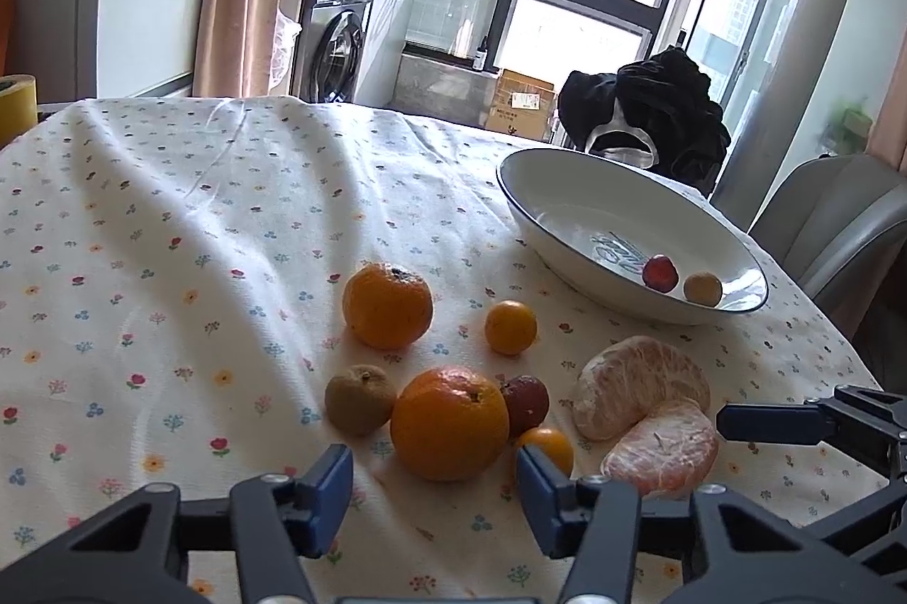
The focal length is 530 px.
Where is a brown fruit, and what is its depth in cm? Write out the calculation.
Position in the image: (362, 399)
Endpoints: (330, 422), (388, 377)
Apparent size = sqrt((388 - 330)^2 + (422 - 377)^2) = 73 px
Physical size ≈ 2.7 cm
Distance from the camera = focal length * physical size / apparent size = 530 * 2.7 / 73 = 19.6 cm
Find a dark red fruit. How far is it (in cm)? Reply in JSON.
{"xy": [524, 403], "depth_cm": 20.0}
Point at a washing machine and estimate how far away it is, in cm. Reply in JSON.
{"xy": [337, 44], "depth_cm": 165.9}
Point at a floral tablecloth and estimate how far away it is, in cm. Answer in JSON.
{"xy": [174, 226], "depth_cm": 24.6}
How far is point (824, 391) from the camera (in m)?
0.30
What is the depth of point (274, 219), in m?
0.29
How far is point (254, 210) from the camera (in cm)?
29.7
